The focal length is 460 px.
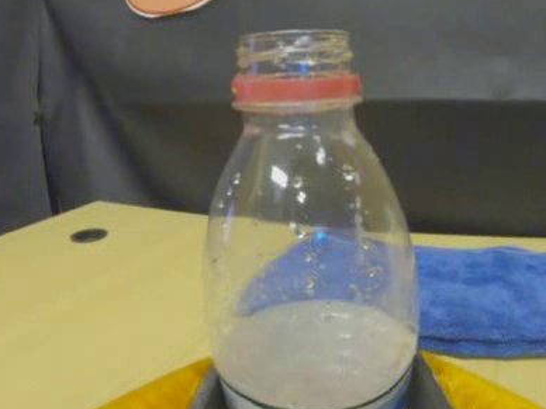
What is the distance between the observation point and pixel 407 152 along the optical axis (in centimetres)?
58.4

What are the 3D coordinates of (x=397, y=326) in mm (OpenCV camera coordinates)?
(32, 36, 113)

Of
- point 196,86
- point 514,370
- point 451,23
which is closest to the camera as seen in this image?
point 514,370

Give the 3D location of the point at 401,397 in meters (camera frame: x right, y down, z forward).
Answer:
(0.037, 0.064, 0.121)

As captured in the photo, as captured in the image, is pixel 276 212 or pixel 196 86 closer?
pixel 276 212

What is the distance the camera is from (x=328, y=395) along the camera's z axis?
10.8 centimetres

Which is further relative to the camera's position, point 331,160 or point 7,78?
point 7,78

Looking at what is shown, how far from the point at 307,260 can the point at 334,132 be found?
3.5cm

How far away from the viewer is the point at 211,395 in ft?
0.406

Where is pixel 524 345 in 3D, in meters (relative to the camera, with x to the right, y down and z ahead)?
(0.176, 0.115, 0.281)

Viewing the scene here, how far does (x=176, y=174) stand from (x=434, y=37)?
519mm

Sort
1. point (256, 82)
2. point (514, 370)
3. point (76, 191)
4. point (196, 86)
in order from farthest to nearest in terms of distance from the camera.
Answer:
point (76, 191)
point (196, 86)
point (514, 370)
point (256, 82)

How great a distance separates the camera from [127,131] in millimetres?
857

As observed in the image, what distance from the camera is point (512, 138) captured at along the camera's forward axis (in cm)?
49.9

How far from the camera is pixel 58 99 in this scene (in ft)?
3.064

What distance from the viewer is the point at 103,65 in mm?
836

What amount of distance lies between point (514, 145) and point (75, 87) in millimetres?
852

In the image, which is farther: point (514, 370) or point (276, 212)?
point (514, 370)

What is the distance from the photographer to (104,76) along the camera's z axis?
2.759ft

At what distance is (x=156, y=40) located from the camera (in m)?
0.765

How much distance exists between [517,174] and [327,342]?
50.3 cm

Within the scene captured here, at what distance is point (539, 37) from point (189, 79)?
540mm

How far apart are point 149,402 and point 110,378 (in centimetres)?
22.3
